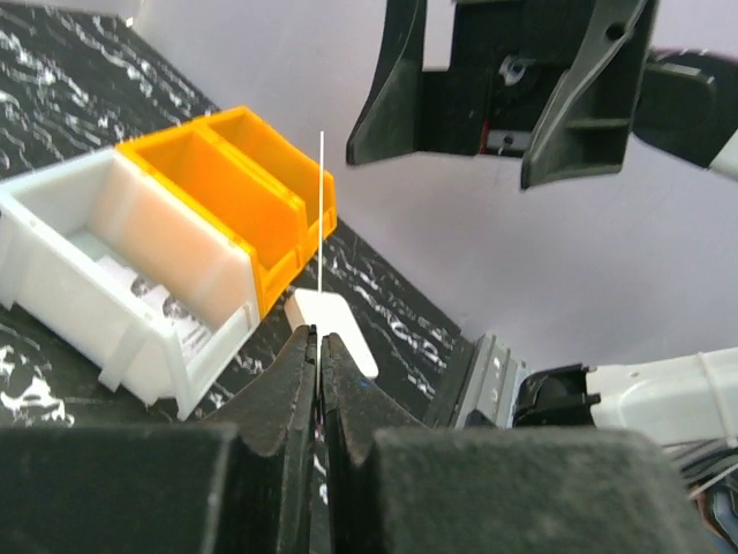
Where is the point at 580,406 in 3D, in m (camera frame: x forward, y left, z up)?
(0.419, -0.171, -0.106)

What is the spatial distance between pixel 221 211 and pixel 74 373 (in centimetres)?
23.9

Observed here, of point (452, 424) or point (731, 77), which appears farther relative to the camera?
point (452, 424)

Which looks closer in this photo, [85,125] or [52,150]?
[52,150]

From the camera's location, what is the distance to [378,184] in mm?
721

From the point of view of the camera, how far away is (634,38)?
9.45 inches

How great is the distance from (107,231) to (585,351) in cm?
62.7

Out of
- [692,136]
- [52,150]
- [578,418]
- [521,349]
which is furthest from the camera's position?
[521,349]

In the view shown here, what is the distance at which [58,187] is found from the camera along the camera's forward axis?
329mm

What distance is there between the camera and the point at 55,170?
0.326 metres

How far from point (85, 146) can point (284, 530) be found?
0.533m

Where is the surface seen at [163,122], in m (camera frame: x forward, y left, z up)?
(0.603, 0.257, 0.193)

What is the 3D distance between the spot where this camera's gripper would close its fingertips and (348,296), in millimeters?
451

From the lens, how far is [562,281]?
692mm

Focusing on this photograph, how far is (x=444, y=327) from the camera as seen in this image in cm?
69.5

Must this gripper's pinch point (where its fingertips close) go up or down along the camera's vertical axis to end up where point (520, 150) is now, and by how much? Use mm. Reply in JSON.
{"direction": "up", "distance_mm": 91}

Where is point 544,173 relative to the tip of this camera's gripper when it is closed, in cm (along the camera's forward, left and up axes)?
(7.1, -9.0, 6.3)

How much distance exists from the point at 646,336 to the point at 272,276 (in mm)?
516

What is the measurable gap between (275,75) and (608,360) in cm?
62.3

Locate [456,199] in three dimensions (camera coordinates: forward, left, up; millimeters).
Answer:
(695, -117, 106)

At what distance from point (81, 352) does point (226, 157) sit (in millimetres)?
237

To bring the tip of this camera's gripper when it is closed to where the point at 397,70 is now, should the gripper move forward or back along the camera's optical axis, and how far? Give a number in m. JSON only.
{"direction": "forward", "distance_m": 0.123}

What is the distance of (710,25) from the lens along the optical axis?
546 millimetres

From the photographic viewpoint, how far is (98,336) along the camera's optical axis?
1.022 feet

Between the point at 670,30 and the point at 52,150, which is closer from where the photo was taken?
the point at 52,150

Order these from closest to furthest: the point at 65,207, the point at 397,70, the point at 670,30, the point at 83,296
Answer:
the point at 397,70, the point at 83,296, the point at 65,207, the point at 670,30

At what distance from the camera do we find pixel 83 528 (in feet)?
0.092
